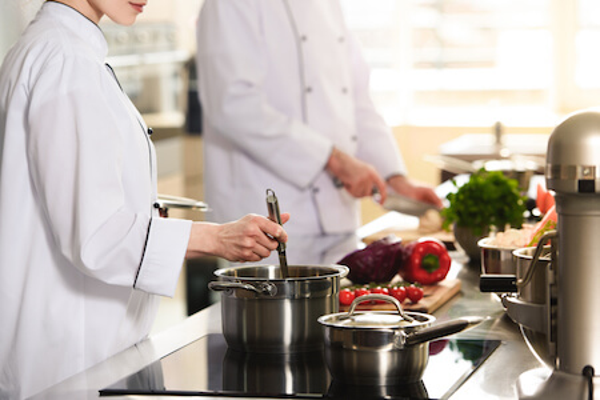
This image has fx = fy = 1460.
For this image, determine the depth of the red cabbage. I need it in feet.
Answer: 9.1 feet.
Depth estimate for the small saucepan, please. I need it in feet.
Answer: 6.7 feet.
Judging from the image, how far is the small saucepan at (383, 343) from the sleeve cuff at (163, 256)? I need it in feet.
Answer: 1.4 feet.
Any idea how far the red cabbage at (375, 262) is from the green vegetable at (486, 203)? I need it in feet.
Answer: 1.4 feet.
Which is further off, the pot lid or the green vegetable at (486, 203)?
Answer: The green vegetable.
